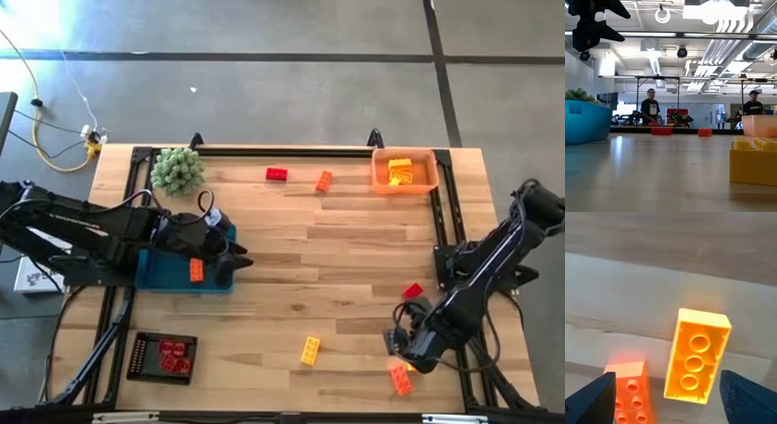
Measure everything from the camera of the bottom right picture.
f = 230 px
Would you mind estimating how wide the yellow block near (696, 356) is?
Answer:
1.3 inches
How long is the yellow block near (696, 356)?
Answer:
2.5 inches
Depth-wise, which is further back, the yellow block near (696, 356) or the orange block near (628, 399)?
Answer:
The orange block
